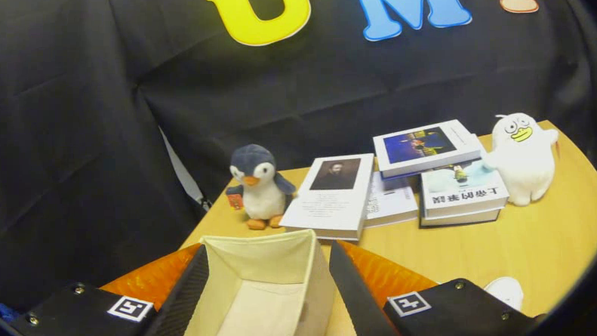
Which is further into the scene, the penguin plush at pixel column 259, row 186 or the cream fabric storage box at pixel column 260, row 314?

the penguin plush

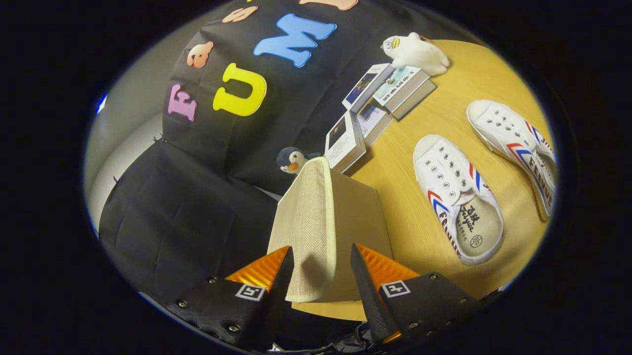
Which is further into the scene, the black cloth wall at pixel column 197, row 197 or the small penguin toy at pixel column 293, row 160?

the black cloth wall

